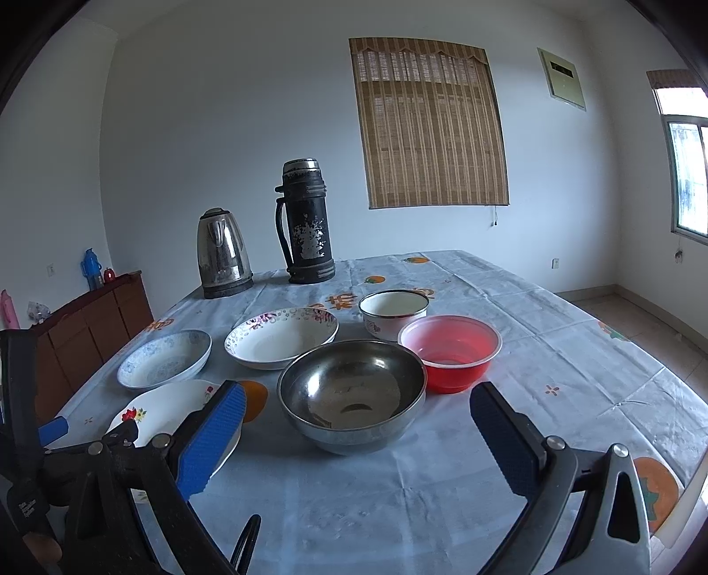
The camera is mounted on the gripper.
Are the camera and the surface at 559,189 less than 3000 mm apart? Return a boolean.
True
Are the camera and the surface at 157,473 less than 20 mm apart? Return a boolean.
False
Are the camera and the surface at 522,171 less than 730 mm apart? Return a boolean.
False
